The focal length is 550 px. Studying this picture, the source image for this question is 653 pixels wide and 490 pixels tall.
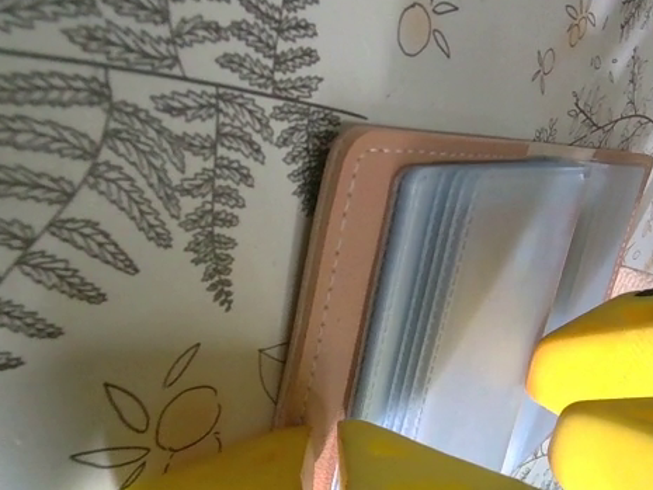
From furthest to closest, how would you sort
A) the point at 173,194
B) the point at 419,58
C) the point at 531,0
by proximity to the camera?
the point at 531,0
the point at 419,58
the point at 173,194

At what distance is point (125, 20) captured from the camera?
53 millimetres

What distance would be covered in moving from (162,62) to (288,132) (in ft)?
0.067

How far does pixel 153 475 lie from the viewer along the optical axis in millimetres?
74

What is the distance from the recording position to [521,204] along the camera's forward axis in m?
0.108

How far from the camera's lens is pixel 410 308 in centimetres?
9.4

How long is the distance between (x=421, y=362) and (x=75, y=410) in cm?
6.1

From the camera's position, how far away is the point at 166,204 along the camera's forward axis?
0.205ft

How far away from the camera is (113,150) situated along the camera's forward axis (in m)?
0.056

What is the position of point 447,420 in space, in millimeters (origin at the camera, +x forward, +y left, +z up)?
(117, -26, -37)

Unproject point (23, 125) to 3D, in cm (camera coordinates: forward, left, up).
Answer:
(4.9, 2.8, 1.1)

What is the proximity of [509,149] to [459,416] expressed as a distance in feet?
0.191

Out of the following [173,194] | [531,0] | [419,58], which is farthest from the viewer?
[531,0]

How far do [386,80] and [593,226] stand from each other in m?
0.106

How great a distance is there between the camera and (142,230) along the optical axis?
0.201 ft

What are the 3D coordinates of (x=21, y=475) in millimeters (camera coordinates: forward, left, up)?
(59, 34, -26)

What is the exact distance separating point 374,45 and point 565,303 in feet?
0.373

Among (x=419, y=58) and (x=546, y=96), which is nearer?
(x=419, y=58)

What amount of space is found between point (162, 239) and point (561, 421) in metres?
0.082

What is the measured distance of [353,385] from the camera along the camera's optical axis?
94 millimetres

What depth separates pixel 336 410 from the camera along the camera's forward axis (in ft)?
0.306

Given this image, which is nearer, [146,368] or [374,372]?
[146,368]

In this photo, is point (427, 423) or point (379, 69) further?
point (427, 423)
